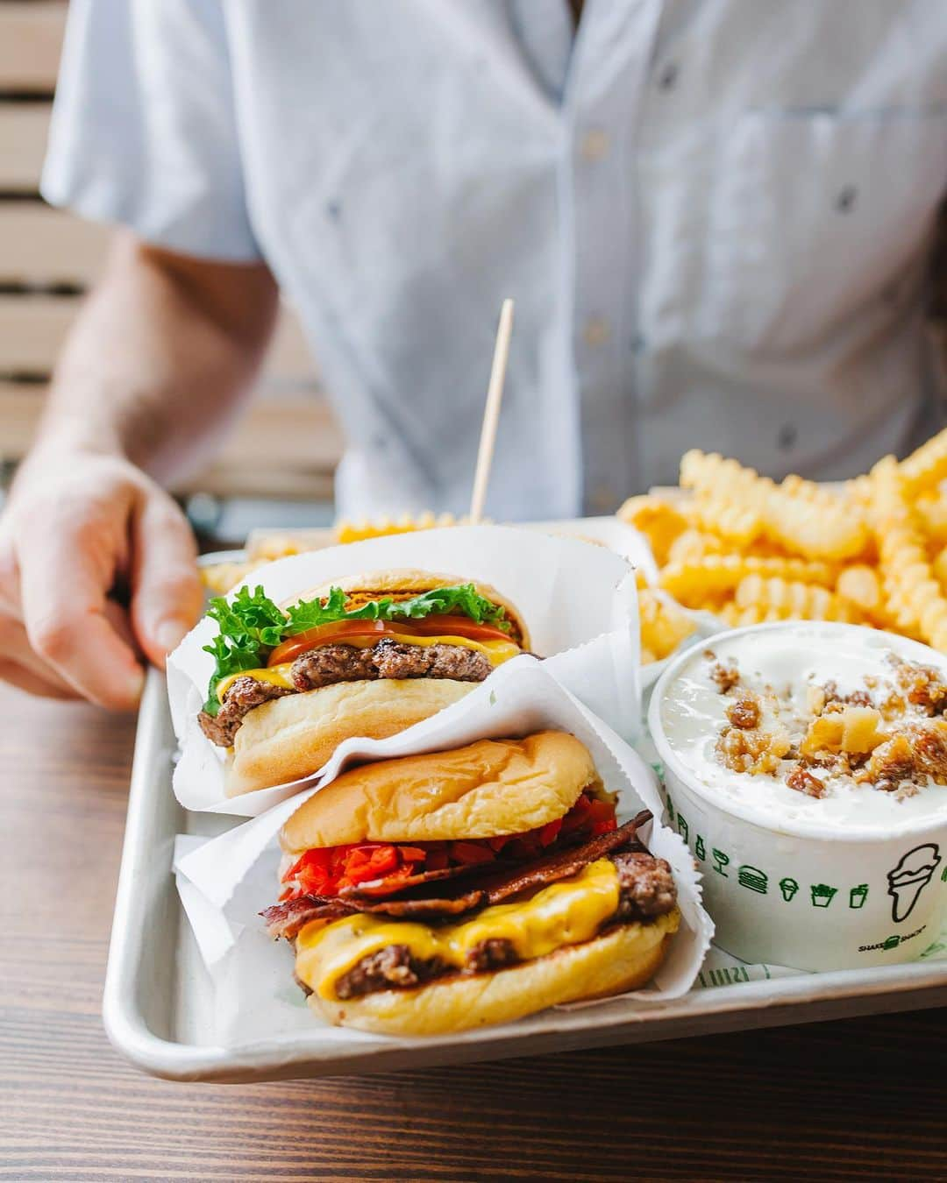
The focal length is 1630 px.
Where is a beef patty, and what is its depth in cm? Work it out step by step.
Location: (499, 952)
Edge pixels: (338, 993), (672, 879)
Size in pixels = sqrt((672 - 338)**2 + (993 - 879)**2) = 353 px
Real size ~ 9.6 cm
Distance = focal length * real size / size in pixels = 1630 * 9.6 / 353 = 44.3 cm
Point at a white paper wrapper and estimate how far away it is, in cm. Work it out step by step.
Location: (484, 713)
Edge pixels: (191, 922), (650, 770)
Size in pixels = sqrt((650 - 191)**2 + (922 - 770)**2) = 484 px
Real size ~ 14.7 cm
Distance = focal length * real size / size in pixels = 1630 * 14.7 / 484 = 49.5 cm
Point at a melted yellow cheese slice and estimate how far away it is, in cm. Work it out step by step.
Location: (457, 942)
Edge pixels: (296, 960), (615, 902)
Size in pixels = sqrt((615 - 296)**2 + (960 - 902)**2) = 324 px
Real size ~ 9.0 cm
Distance = focal length * real size / size in pixels = 1630 * 9.0 / 324 = 45.3 cm
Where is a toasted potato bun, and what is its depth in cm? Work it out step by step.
Location: (509, 987)
Edge pixels: (328, 1019), (665, 948)
Size in pixels = sqrt((665 - 328)**2 + (1019 - 948)**2) = 344 px
Real size ~ 9.3 cm
Distance = focal length * real size / size in pixels = 1630 * 9.3 / 344 = 44.1 cm
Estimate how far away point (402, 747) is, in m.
0.492
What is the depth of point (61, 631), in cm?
59.8
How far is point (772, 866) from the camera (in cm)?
47.4
